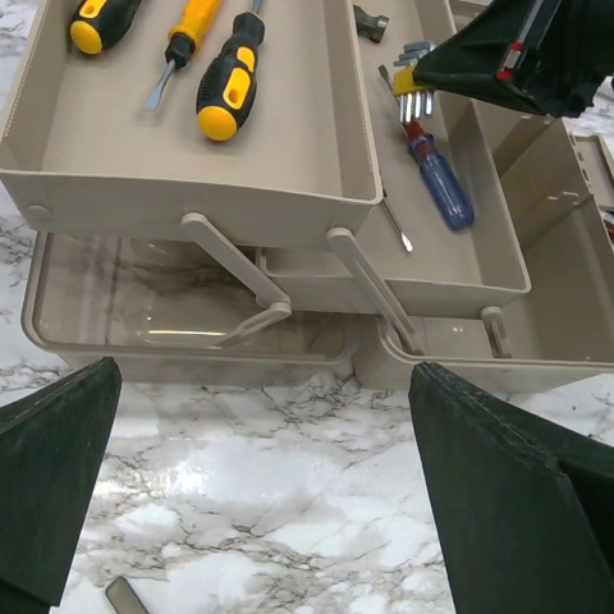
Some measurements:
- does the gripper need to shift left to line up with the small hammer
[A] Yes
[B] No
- B
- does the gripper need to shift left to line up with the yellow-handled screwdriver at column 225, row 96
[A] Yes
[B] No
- A
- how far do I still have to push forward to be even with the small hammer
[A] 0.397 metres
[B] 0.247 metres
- A
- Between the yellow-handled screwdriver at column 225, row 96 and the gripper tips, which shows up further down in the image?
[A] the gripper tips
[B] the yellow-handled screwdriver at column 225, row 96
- A
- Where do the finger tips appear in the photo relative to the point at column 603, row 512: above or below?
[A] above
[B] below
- A
